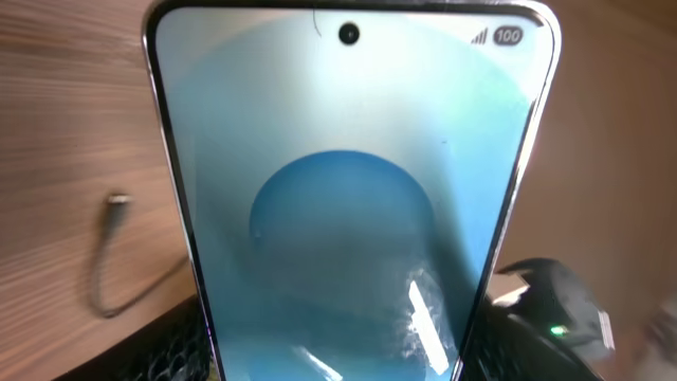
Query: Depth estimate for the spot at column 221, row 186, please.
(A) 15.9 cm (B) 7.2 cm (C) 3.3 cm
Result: (B)
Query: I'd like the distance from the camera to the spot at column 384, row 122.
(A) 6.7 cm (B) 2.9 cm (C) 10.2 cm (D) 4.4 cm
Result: (A)
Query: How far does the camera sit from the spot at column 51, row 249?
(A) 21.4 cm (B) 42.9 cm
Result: (A)
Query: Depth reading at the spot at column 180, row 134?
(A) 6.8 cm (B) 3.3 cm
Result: (A)
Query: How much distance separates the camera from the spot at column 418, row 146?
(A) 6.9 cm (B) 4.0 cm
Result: (A)
